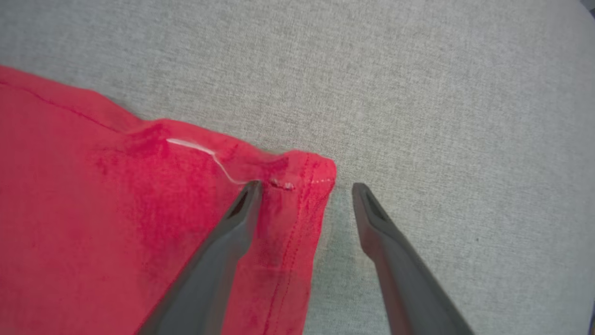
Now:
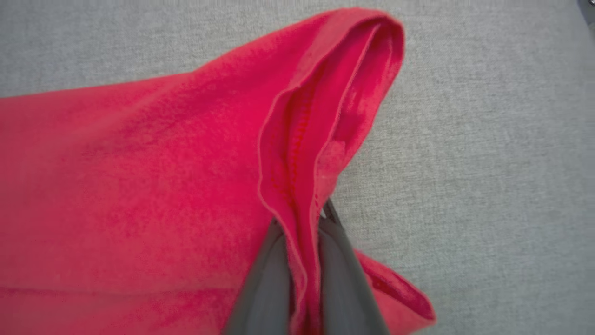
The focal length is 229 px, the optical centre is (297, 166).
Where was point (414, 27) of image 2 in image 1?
[483, 321]
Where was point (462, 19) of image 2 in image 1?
[519, 317]
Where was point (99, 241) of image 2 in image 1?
out of view
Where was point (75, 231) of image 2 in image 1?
out of view
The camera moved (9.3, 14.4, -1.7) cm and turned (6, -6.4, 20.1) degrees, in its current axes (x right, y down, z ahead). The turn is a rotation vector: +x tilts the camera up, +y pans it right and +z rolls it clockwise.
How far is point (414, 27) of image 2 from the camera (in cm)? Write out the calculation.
Match in image 1: (483, 321)
Lens distortion: too large to triangulate
Estimated depth ~ 13.1 cm
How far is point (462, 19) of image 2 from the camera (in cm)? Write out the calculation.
Match in image 1: (519, 317)
Lens distortion: too large to triangulate
Estimated depth ~ 13.3 cm
